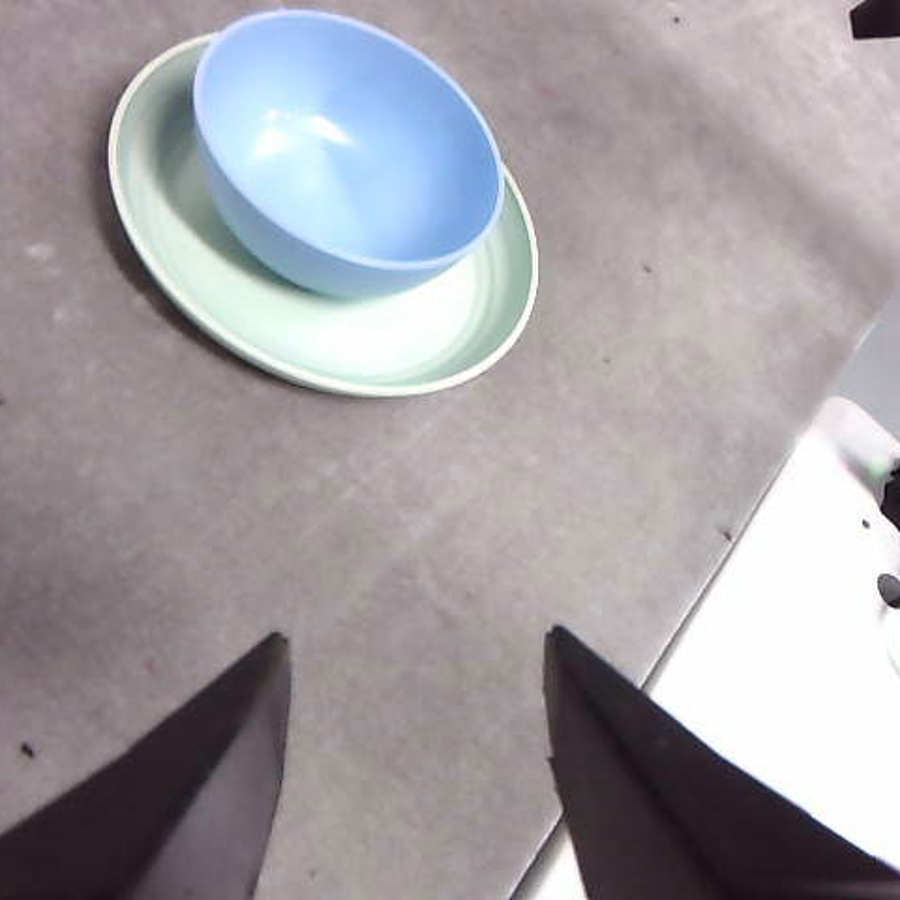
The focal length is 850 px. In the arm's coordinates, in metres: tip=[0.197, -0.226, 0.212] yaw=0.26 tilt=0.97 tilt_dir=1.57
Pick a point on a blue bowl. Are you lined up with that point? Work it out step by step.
Blue bowl: at (355, 169)
Where the gripper would land if lowered vertically: (218, 843)
Gap right in the picture ~ 0.025 m
Gap up in the picture ~ 0.305 m
Picture right, in the arm's axes = (cos(yaw), sin(yaw)) = (cos(0.26), sin(0.26)) = (0.966, 0.257)
Picture up, in the arm's axes = (-sin(yaw), cos(yaw)) = (-0.257, 0.966)
Move = gap right * picture right + gap up * picture up = 0.025 * (0.966, 0.257) + 0.305 * (-0.257, 0.966) = (-0.054, 0.301) m
Goal = tip + move = (0.197, -0.226) + (-0.054, 0.301) = (0.143, 0.075) m
Length of the move = sqrt((-0.054)**2 + 0.301**2) = 0.306 m
Lined up (within 0.02 m)? 0.306 >= 0.02, so no
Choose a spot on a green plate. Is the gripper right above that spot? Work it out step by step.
Green plate: at (434, 336)
Where the gripper would land if lowered vertically: (218, 843)
Gap right in the picture ~ 0.072 m
Gap up in the picture ~ 0.224 m
Picture right, in the arm's axes = (cos(yaw), sin(yaw)) = (cos(0.26), sin(0.26)) = (0.966, 0.257)
Picture up, in the arm's axes = (-sin(yaw), cos(yaw)) = (-0.257, 0.966)
Move = gap right * picture right + gap up * picture up = 0.072 * (0.966, 0.257) + 0.224 * (-0.257, 0.966) = (0.012, 0.235) m
Goal = tip + move = (0.197, -0.226) + (0.012, 0.235) = (0.209, 0.009) m
Length of the move = sqrt(0.012**2 + 0.235**2) = 0.235 m
Lined up (within 0.02 m)? 0.235 >= 0.02, so no
